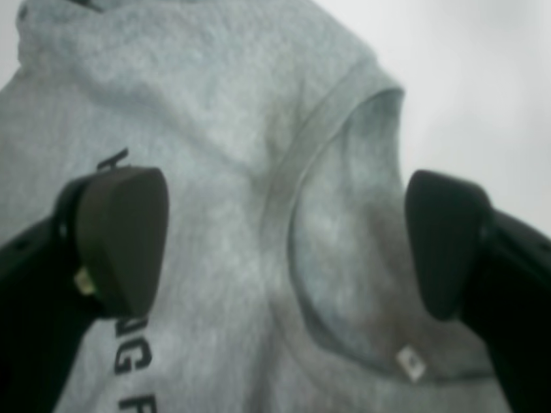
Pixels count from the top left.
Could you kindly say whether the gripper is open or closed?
The gripper is open, with its two dark fingers spread wide apart.
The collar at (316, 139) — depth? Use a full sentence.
The photo places the collar at (316, 139) at a depth of 208mm.
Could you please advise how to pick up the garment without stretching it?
Pinch the fabric and lift gently.
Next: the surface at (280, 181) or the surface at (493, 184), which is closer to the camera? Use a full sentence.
In the comparison between the surface at (280, 181) and the surface at (493, 184), the closer to the camera is the surface at (493, 184).
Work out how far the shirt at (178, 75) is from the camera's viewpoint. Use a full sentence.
The distance between the lens and the shirt at (178, 75) is 254mm.
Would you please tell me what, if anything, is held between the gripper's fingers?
Nothing appears to be held between the fingers, which are apart above the fabric.
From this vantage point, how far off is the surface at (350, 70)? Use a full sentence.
The scene depth at the surface at (350, 70) is 209mm.
